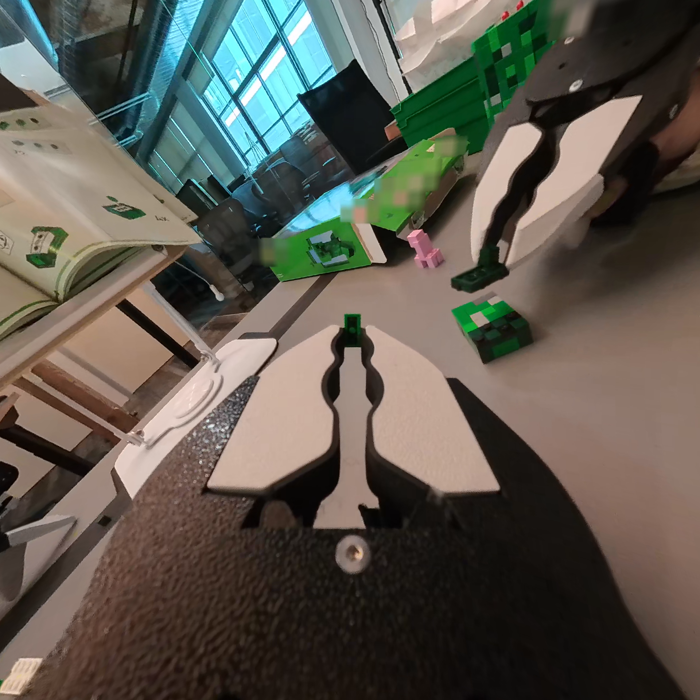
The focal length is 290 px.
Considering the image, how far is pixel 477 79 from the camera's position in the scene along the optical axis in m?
0.437

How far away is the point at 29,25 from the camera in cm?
233.6

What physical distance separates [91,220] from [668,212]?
46.4cm

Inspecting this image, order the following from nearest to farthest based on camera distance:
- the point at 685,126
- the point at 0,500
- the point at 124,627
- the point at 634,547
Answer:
the point at 124,627 < the point at 634,547 < the point at 685,126 < the point at 0,500

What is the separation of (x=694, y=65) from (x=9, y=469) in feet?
8.933

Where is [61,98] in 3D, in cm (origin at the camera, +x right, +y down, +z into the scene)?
(-228.0, -198.3, 231.7)

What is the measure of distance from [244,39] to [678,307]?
6.125 meters

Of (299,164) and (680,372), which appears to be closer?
(680,372)

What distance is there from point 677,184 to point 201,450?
321 mm

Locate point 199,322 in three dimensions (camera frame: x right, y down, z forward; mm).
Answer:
(-1932, -354, 3782)

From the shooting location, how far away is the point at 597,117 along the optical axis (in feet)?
0.500

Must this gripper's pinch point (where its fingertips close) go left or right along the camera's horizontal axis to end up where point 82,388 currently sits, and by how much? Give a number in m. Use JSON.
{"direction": "left", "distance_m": 1.695}

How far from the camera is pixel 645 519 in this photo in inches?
4.19

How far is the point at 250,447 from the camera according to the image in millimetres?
72

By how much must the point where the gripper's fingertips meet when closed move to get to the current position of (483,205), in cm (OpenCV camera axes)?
(8.4, -8.3, 4.3)

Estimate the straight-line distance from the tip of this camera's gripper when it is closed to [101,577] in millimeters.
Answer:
114

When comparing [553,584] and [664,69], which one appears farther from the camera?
[664,69]

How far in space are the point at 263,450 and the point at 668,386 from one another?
17.4 cm

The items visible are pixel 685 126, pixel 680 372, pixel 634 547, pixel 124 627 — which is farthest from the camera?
pixel 685 126

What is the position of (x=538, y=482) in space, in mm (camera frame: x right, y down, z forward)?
(42, 29, 65)

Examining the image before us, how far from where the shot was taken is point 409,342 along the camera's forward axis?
0.248 metres

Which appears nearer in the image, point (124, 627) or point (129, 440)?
point (124, 627)

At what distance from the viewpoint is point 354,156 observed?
1212 millimetres

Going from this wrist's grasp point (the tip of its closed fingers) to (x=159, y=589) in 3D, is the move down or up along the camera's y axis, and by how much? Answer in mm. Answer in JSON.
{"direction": "down", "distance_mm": 46}

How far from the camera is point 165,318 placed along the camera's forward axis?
337.4 cm

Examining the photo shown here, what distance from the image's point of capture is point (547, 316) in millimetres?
193

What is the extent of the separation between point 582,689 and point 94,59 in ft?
18.938
